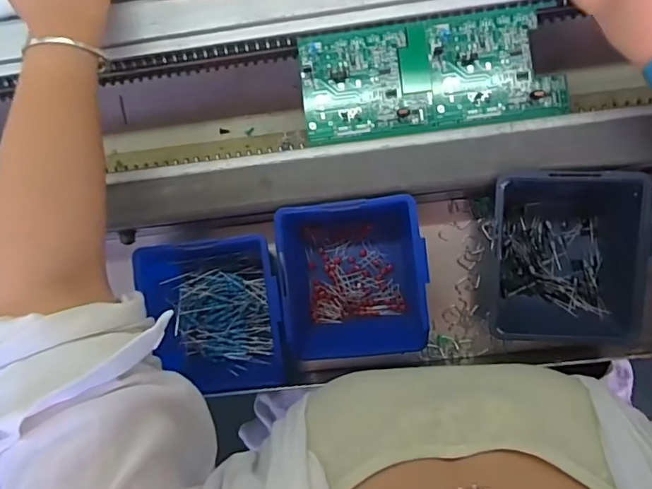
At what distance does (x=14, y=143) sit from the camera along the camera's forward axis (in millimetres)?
349

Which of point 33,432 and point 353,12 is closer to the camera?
point 33,432

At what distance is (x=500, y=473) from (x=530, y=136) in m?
0.25

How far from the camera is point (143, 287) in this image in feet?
1.46

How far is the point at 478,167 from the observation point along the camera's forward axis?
40.6cm

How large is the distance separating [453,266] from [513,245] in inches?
2.27

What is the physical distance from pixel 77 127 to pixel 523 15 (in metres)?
0.37

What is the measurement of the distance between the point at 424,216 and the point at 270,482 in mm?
274

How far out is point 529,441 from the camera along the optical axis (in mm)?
303

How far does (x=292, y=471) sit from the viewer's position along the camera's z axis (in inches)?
11.61

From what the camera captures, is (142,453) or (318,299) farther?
(318,299)

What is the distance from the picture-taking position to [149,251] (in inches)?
17.65

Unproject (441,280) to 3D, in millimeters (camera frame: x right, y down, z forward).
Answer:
(109, 34, 470)

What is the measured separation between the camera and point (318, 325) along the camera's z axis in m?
0.47

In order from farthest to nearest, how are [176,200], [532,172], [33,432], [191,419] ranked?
[176,200] > [532,172] > [191,419] > [33,432]

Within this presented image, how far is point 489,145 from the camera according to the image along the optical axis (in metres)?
0.40

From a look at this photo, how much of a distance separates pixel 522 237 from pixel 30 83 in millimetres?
413

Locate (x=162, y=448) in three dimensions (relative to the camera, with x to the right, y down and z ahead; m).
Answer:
(-0.094, 0.118, 0.294)

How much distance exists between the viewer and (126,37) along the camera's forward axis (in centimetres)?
44.5

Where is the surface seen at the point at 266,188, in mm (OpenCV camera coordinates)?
(-51, -48, 433)

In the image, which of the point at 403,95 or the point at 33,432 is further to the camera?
the point at 403,95

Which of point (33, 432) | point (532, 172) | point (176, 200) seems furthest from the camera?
point (176, 200)

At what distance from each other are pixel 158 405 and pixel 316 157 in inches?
9.12
